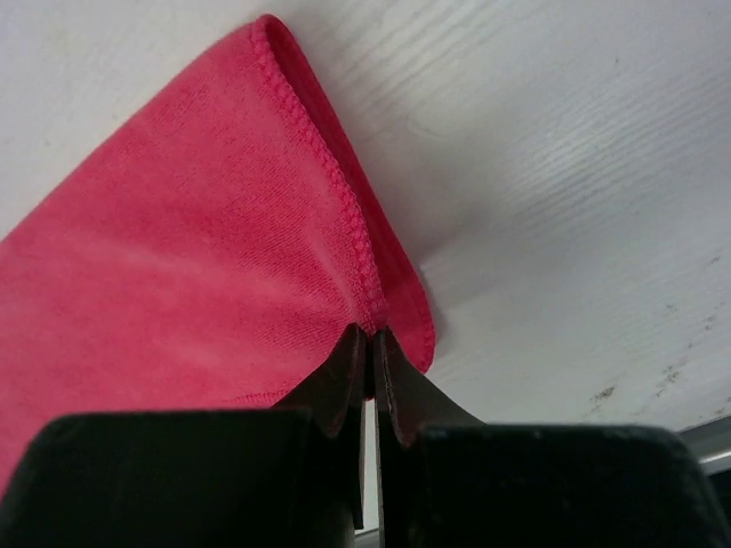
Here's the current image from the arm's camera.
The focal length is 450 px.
the spot at pixel (95, 19) z distance from camera (cm) ... 17.2
the cloth near (173, 263) z distance from camera (cm) ... 20.4
the spot at pixel (419, 289) z distance from camera (cm) ... 18.6
the spot at pixel (523, 328) z distance from camera (cm) ... 18.5
the spot at pixel (113, 381) z distance from camera (cm) ... 25.3
the spot at pixel (85, 228) z distance from camera (cm) ... 20.5
distance the cloth near (173, 263) to the spot at pixel (460, 35) (cm) ... 15.2
